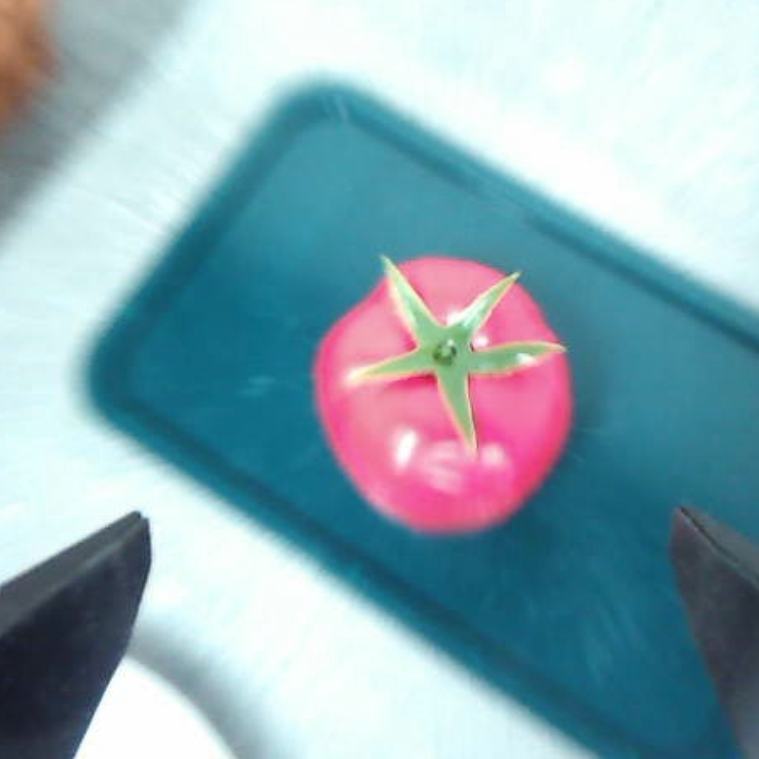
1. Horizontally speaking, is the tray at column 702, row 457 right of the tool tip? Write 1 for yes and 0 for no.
1
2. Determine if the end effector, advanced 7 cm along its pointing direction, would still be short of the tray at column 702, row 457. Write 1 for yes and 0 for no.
1
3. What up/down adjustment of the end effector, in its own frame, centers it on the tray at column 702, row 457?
6.1 cm down
